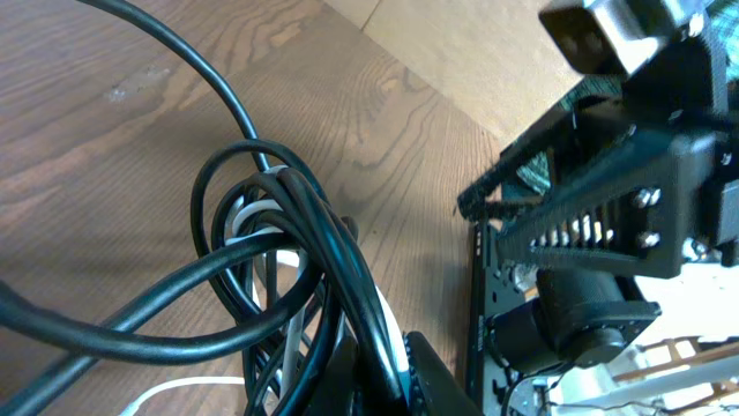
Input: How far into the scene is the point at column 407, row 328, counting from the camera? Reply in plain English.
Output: I'd say 38.6 cm.
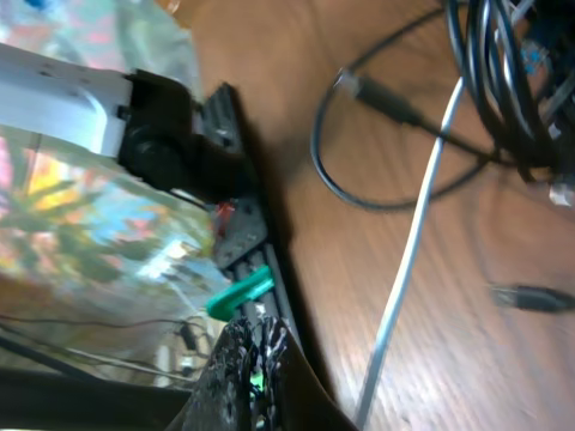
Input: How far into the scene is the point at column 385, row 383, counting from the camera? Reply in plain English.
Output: I'd say 27.3 cm.
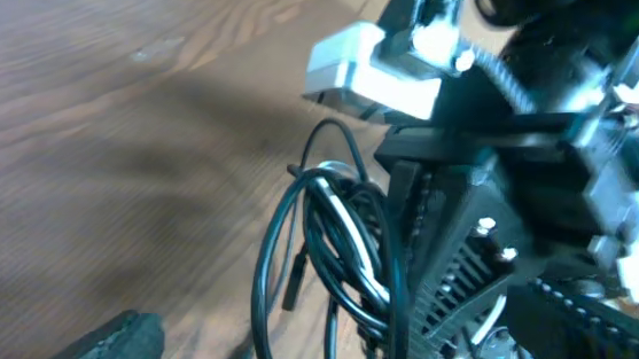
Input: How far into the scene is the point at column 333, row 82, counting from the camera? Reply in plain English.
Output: I'd say 12.5 cm.
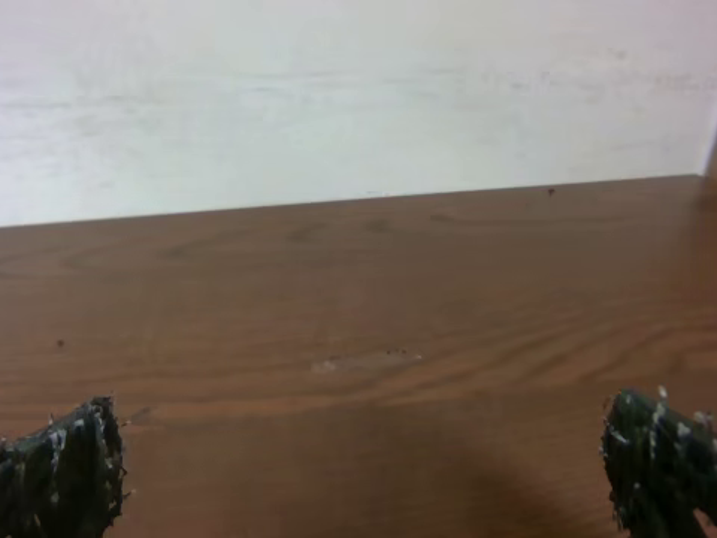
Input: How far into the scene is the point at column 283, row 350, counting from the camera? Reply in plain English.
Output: I'd say 36.3 cm.
